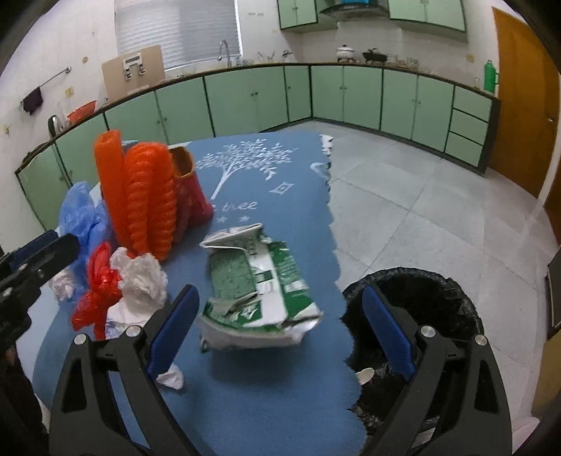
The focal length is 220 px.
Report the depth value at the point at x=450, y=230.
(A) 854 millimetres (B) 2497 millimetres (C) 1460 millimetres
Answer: A
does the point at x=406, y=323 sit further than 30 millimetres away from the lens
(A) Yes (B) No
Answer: A
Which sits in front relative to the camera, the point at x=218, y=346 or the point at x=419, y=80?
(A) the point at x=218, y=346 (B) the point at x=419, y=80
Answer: A
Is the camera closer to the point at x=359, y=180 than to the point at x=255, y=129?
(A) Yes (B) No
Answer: A
